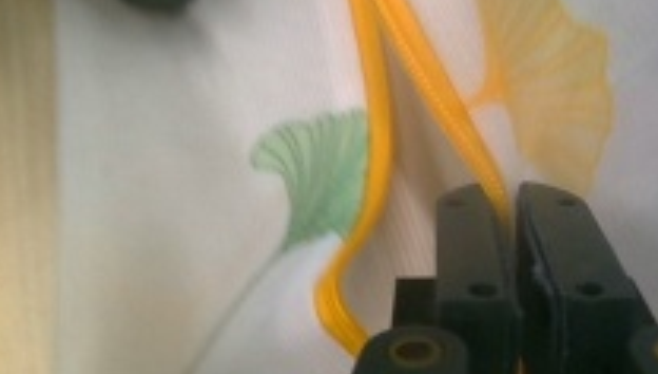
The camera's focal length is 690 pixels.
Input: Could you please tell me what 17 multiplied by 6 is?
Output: 17 multiplied by 6 is 102.
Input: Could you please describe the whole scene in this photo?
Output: A whitish material printed with leaf designs, one green and one yellow, fills most of the view. Two orange-yellow strips run down across it, and a black two-jawed gripper at the lower right is closed around one of them. A pale wood-coloured surface shows along the left edge.
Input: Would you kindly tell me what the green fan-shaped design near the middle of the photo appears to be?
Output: It appears to be a printed ginkgo leaf with a long stem.
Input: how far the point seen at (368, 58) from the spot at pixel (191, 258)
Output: 54 millimeters
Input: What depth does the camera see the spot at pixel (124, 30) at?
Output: 184 millimeters
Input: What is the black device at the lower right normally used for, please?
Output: Gripping and holding objects.
